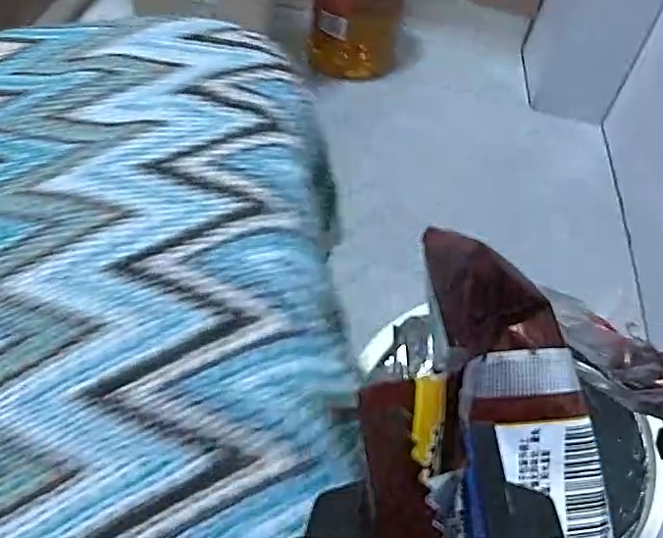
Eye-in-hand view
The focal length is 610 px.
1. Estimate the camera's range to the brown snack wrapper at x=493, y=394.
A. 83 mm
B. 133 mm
B
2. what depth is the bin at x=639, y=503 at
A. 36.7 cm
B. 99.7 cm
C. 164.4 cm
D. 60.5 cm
A
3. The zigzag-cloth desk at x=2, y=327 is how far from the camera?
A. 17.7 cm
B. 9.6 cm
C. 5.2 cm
A
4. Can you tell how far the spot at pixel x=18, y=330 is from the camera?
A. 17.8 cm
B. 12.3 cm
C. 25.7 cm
A
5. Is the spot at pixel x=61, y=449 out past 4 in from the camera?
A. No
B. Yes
B
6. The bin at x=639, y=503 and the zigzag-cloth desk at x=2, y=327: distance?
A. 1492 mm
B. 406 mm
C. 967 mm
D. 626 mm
B
